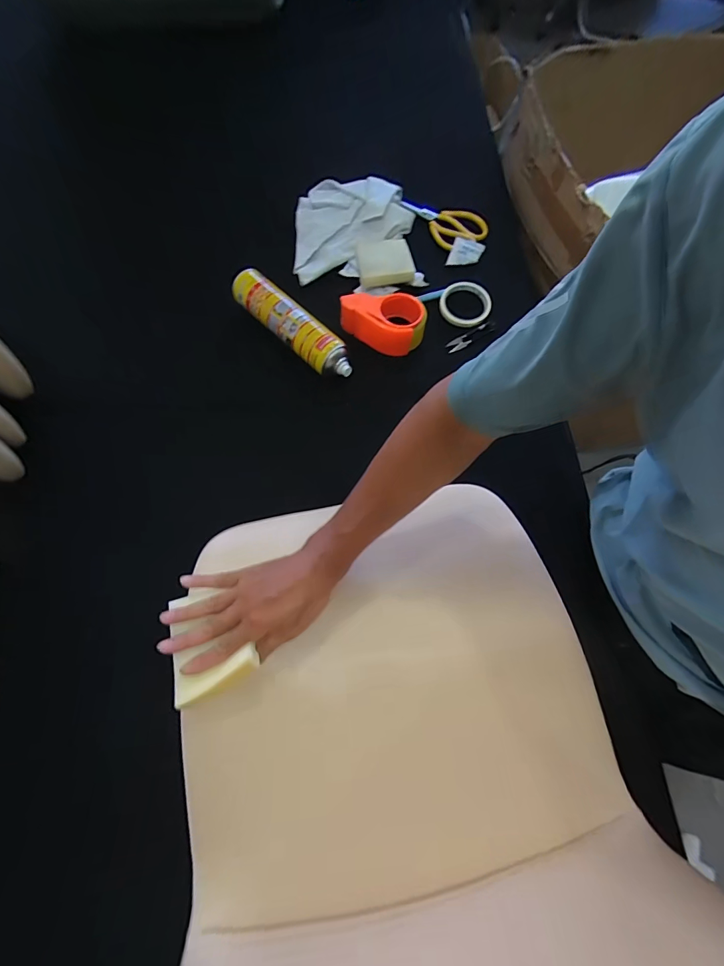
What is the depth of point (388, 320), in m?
0.656
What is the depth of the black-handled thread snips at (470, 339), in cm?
71.5
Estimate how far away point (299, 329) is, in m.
0.654
